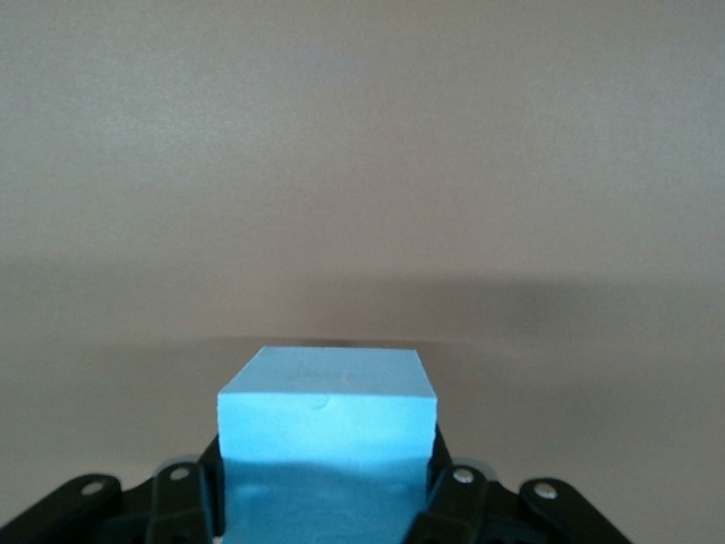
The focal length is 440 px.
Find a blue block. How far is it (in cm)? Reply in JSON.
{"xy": [329, 427], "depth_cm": 12.2}
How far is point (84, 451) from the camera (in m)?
0.224
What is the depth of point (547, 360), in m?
0.221
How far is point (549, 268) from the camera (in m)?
0.214
